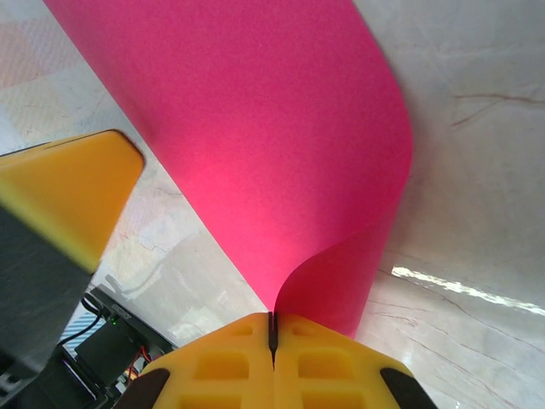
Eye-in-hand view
Depth of the spot at pixel [221, 371] from the viewer? Use a full sentence. -> The estimated depth of the spot at pixel [221, 371] from the camera is 7.2 cm.
How far is the spot at pixel [68, 215] from the spot at pixel [413, 244]? Use a full sentence. -> Measured in 3D, the distance from the spot at pixel [68, 215] to the spot at pixel [413, 244] is 8.8 cm.
Given the spot at pixel [320, 107] and the spot at pixel [329, 260], return the one closer to the camera. Use a full sentence. -> Out of the spot at pixel [320, 107] and the spot at pixel [329, 260], closest to the camera is the spot at pixel [320, 107].
For my depth test, please say which of the spot at pixel [384, 56] and the spot at pixel [68, 215] is the farther object. Use a full sentence. -> From the camera's viewpoint, the farther of the spot at pixel [384, 56] and the spot at pixel [68, 215] is the spot at pixel [68, 215].
What's the range from the camera to the spot at pixel [245, 170]? Use a full sentence. -> The spot at pixel [245, 170] lies at roughly 10.4 cm from the camera.
What's the depth to the spot at pixel [413, 244]? Use a full sentence. -> From where the picture was taken, the spot at pixel [413, 244] is about 8.1 cm away.
